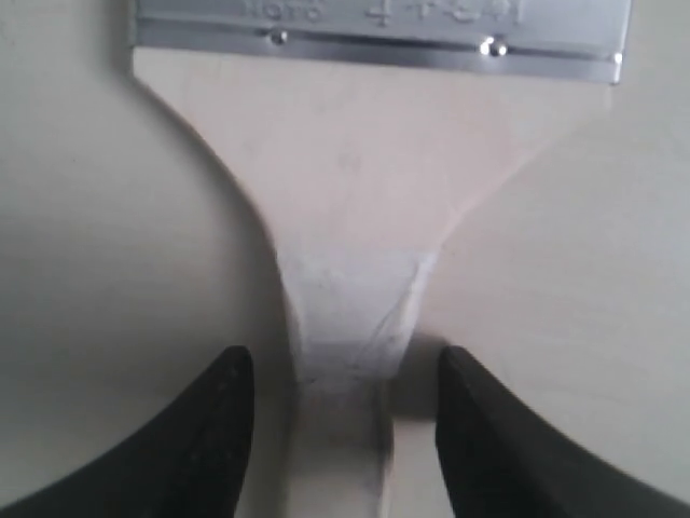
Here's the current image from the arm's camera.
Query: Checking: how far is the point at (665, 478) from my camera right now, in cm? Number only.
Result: 12.5
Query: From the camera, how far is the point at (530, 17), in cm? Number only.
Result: 10.4
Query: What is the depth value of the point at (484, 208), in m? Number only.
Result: 0.115
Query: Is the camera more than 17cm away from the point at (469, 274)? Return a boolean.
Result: False
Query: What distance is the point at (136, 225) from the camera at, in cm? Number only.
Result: 12.0
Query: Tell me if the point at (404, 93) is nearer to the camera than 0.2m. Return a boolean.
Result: True
